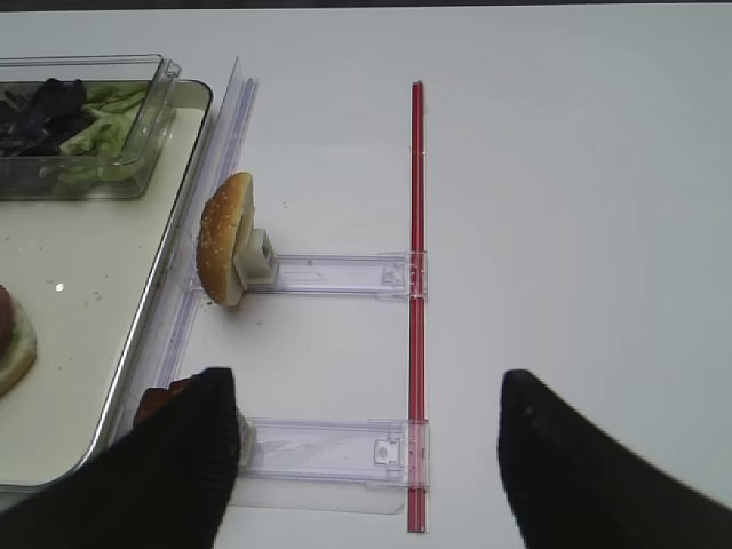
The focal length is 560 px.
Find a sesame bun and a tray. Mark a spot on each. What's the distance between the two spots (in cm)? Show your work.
Sesame bun: at (222, 225), depth: about 34.1 cm
Tray: at (82, 263), depth: about 42.6 cm
Offset across the image: about 12.9 cm
Depth offset = 42.6 - 34.1 = 8.5 cm
Total distance = sqrt(offset across the image^2 + depth offset^2) = sqrt(12.9^2 + 8.5^2) = 15.4 cm
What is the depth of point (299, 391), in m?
0.358
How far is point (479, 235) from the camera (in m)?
0.428
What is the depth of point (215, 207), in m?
0.355
